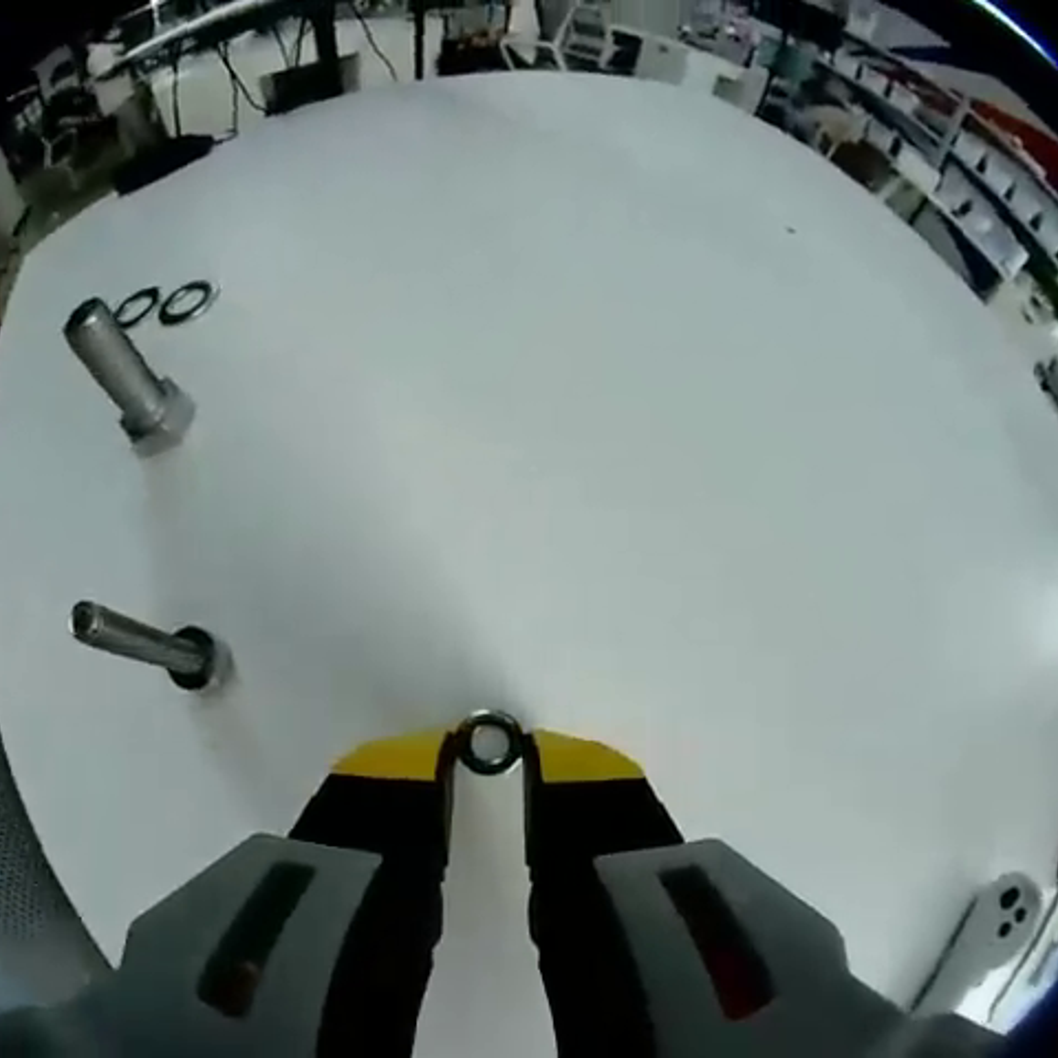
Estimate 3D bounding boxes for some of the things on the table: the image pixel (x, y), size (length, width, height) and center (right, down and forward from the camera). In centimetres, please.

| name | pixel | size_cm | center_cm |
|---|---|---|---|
| silver metal bolt | [197, 660] | [1.7, 1.2, 6.4] | [-9.1, 3.1, 8.9] |

